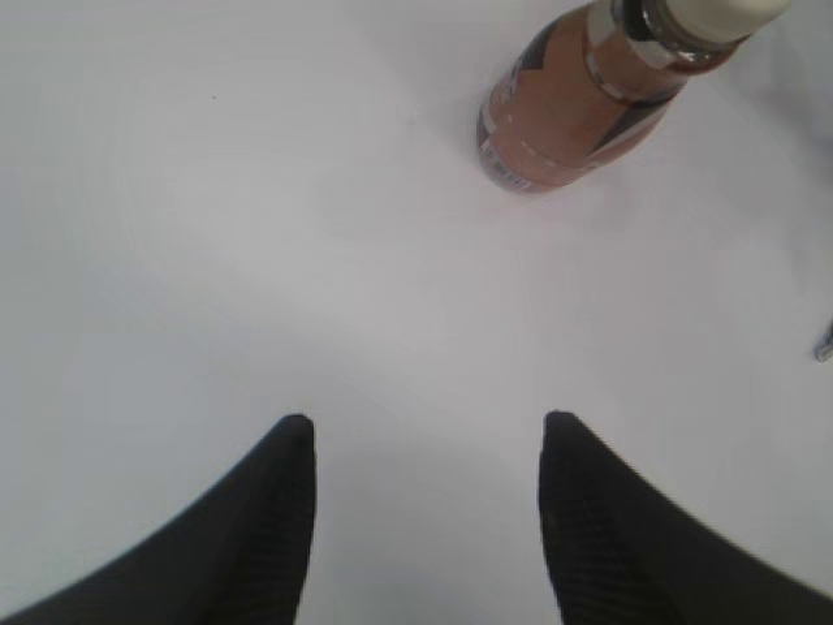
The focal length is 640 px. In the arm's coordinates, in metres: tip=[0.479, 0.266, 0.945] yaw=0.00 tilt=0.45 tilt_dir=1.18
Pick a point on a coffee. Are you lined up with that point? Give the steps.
Coffee: pixel (594, 93)
Spot straight below the gripper: (355, 377)
Offset right in the picture ≈ 0.068 m
Offset up in the picture ≈ 0.100 m
Picture right, in the arm's axes = (cos(yaw), sin(yaw)) = (cos(0.00), sin(0.00)) = (1.000, 0.000)
Picture up, in the arm's axes = (-sin(yaw), cos(yaw)) = (0.000, 1.000)
Move = offset right * picture right + offset up * picture up = 0.068 * (1.000, 0.000) + 0.100 * (0.000, 1.000) = (0.068, 0.100) m
Goal = tip + move = (0.479, 0.266) + (0.068, 0.100) = (0.547, 0.366) m
Distance to move = sqrt(0.068^2 + 0.100^2) = 0.121 m
Lined up (within 0.02 m)? 0.121 >= 0.02, so no
